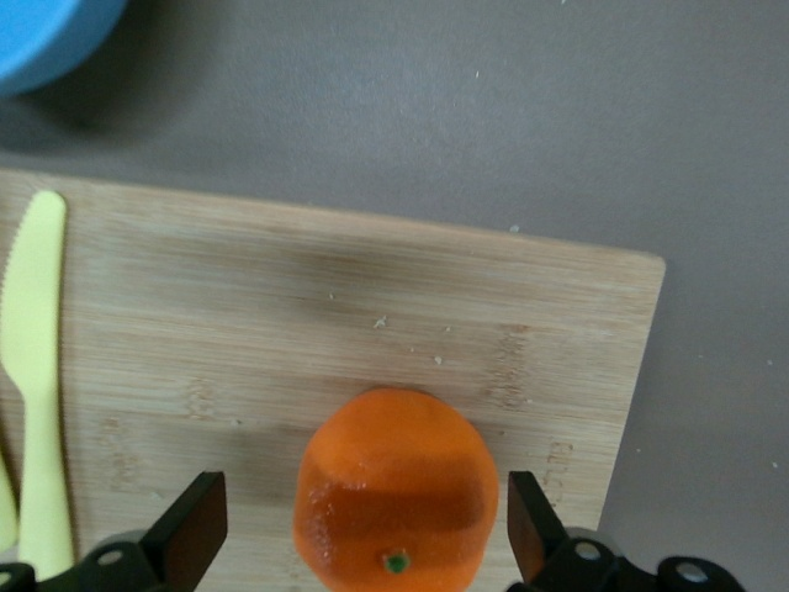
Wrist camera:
[request] displacement to the board located at [310, 321], fingertip origin, gripper axes
[reply] 0.9 in to the left, 2.1 in up and 1.0 in forward
